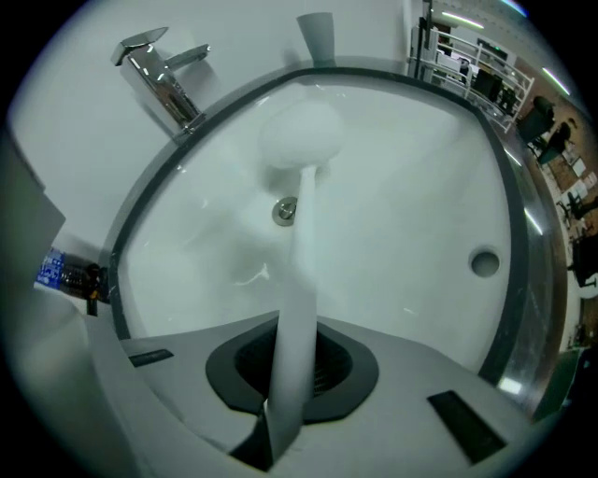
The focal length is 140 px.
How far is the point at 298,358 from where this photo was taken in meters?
0.07

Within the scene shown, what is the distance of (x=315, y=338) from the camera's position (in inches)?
3.08

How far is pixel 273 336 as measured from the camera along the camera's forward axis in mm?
79

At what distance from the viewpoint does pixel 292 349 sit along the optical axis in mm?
72

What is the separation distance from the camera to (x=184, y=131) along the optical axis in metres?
0.18

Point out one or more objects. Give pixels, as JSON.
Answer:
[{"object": "cleaning brush", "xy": [304, 260]}, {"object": "white sink", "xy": [421, 215]}, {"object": "drain", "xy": [286, 211]}]

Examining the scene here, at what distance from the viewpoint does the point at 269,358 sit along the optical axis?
0.245 feet
